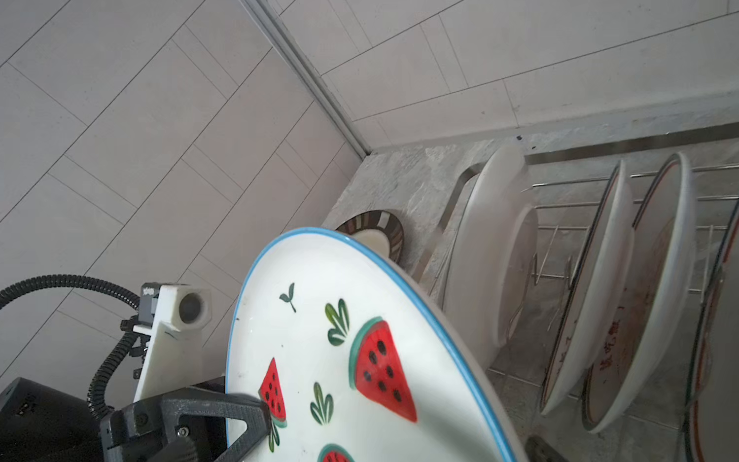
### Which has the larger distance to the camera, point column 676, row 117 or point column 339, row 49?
Seen from the camera, of point column 676, row 117 and point column 339, row 49 the further one is point column 339, row 49.

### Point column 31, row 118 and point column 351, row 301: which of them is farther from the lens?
Out of point column 31, row 118 and point column 351, row 301, the one further from the camera is point column 31, row 118.

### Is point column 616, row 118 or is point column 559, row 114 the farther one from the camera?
From the camera's viewpoint, the farther of point column 616, row 118 and point column 559, row 114 is point column 559, row 114.

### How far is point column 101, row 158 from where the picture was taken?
Point column 101, row 158 is at a depth of 57.4 centimetres.

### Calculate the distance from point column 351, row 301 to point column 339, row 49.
Measured point to point, point column 351, row 301 and point column 339, row 49 are 67.9 centimetres apart.

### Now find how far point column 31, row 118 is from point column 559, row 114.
The real-world distance between point column 559, row 114 and point column 31, row 118 is approximately 83.1 centimetres.

